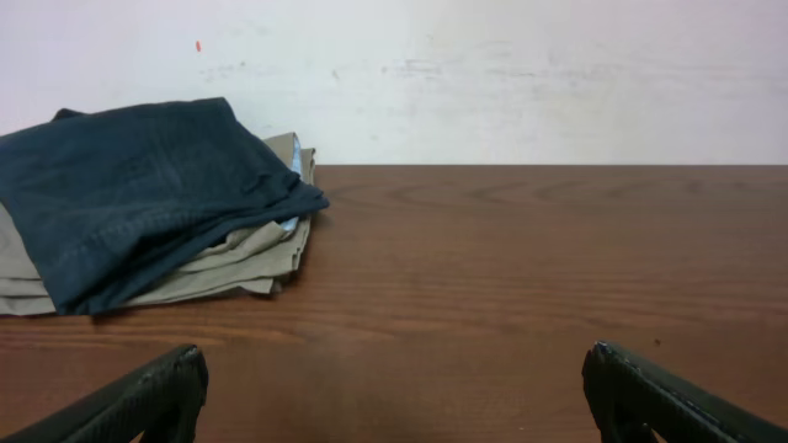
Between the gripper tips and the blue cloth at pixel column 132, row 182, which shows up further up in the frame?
The blue cloth at pixel column 132, row 182.
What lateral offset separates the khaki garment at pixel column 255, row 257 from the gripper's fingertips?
Left 12.6 centimeters.
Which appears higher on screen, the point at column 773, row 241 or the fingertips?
The point at column 773, row 241.
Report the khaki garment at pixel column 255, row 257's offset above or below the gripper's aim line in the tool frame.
Down 11.3 centimeters.
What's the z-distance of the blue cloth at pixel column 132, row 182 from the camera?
40.0 centimeters.
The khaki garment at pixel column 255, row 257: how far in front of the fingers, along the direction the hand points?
23.5 centimeters.
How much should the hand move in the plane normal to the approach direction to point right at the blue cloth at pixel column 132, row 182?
Left 26.7 centimeters, down 6.8 centimeters.
